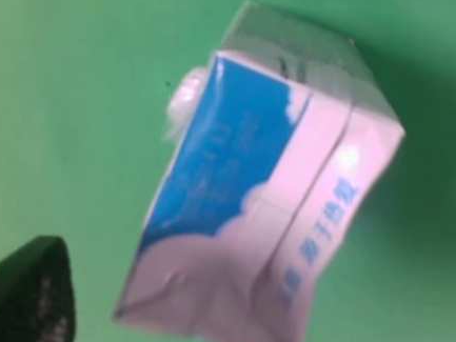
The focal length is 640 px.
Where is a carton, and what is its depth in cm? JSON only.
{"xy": [269, 224], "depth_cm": 13.7}
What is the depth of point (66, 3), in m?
0.228
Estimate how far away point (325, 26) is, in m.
0.233
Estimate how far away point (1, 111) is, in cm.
23.6
